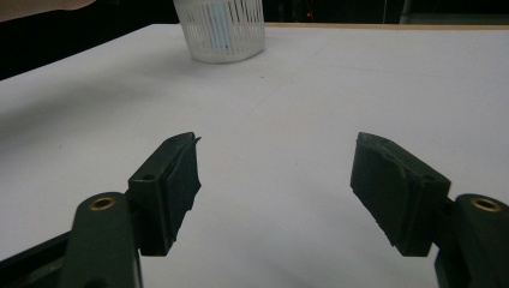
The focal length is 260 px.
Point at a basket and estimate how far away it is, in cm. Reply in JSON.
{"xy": [221, 30], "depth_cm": 34.2}
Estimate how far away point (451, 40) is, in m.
0.327
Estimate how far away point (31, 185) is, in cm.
22.2
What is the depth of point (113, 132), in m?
0.271
